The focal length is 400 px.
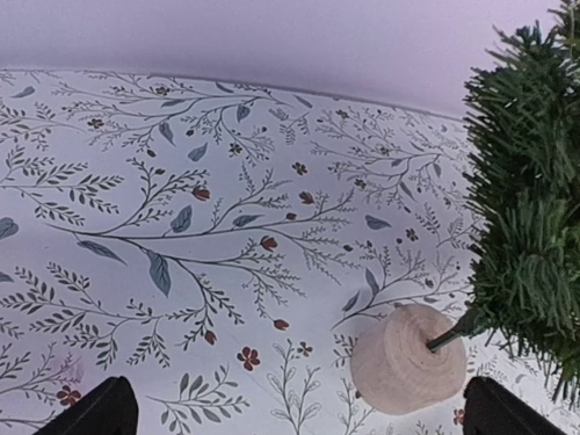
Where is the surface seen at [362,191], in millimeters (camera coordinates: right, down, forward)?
(80, -28, 431)

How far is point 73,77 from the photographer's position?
1.203ft

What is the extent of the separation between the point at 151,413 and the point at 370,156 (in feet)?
1.241

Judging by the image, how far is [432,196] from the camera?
0.482 meters

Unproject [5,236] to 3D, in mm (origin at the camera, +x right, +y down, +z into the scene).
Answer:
(-213, 16, 244)

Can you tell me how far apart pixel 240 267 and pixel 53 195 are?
165mm

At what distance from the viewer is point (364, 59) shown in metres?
0.528

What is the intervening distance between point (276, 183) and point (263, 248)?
8.0 cm

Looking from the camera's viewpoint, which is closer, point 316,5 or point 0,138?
point 0,138

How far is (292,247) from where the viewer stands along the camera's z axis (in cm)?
34.7

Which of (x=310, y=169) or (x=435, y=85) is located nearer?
(x=310, y=169)

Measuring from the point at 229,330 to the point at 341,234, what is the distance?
153 mm

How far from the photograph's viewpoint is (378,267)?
1.222ft

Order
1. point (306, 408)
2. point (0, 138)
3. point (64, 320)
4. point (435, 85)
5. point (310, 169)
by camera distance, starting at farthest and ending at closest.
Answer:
point (435, 85) > point (310, 169) > point (0, 138) > point (306, 408) > point (64, 320)

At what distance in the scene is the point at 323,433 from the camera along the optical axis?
255 mm

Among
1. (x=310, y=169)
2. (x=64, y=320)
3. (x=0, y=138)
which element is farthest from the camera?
(x=310, y=169)

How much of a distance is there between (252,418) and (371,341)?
10.4 centimetres

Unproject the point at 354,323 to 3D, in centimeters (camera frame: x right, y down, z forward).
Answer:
(5.4, 8.9, 32.3)

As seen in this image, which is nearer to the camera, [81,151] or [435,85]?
[81,151]

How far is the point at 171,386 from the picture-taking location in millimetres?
237

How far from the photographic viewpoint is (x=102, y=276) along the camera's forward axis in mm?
262

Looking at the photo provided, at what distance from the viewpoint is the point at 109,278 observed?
26.4cm

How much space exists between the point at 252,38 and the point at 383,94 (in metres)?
0.245
